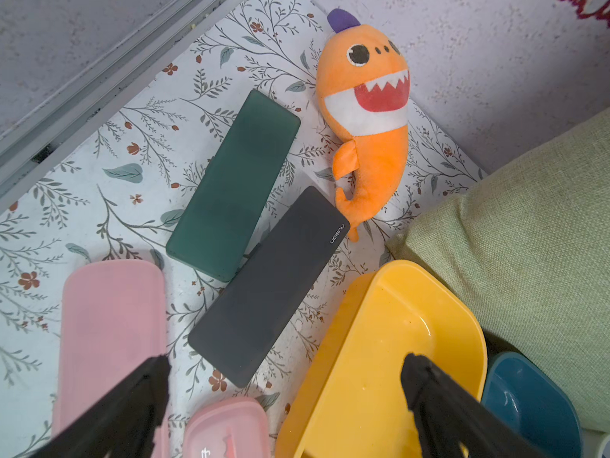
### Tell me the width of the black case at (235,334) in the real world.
Approximately 2.6 inches.

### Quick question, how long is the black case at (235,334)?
Approximately 7.5 inches.

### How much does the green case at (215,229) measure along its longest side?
Approximately 7.4 inches.

